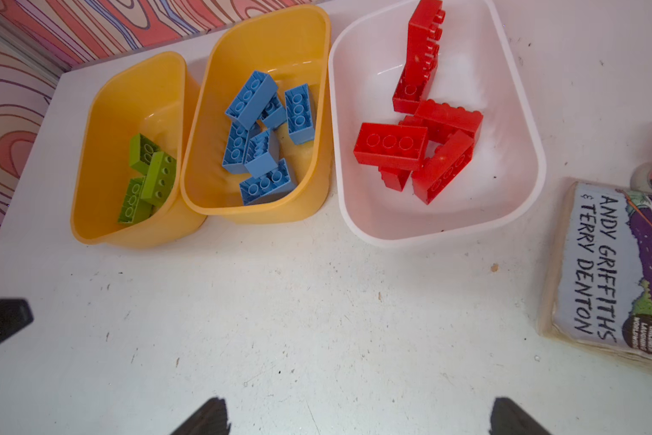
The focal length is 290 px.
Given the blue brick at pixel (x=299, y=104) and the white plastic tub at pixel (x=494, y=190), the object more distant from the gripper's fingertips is the blue brick.
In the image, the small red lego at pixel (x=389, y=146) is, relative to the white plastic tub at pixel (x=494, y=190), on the left.
